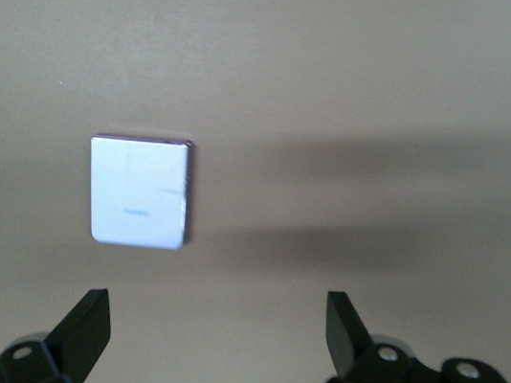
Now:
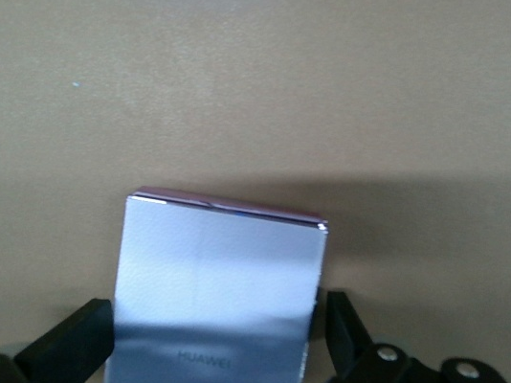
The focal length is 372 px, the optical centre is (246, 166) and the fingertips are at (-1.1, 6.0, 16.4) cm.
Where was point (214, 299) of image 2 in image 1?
[137, 184]
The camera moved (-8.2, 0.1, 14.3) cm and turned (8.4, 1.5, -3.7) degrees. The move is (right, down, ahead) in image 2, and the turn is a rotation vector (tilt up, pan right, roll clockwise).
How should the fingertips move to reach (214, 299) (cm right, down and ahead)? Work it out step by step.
Same point in image 1: (137, 184)
Lens distortion: small
With the camera's turn undone = (137, 184) rotated by (-8.4, -1.5, 3.7) degrees = (122, 232)
Shift in x = 122 - 214 = -92 px
Pixels from centre = 122 - 246 = -124 px
Depth = (focal length * move right - pixels from centre * move ahead) / shift = (372 * (-8.2) - (-124) * 14.3) / (-92) = (-3050.4 - (-1773.2)) / (-92) = -1277.2 / (-92) = 13.9 cm
Right of the camera = (x - centre x) * depth / focal length = (214 - 246) * 13.9 / 372 = -1.2 cm
Down from the camera = (y - centre y) * depth / focal length = (299 - 166) * 13.9 / 372 = 5.0 cm
Offset = (right, down, depth) - fingertips = (-1.2, 5.0, 13.9) - (-1.1, 6.0, 16.4) = (-0.1, -1.0, -2.5) cm
Would the fingertips close on that exact spot? maybe
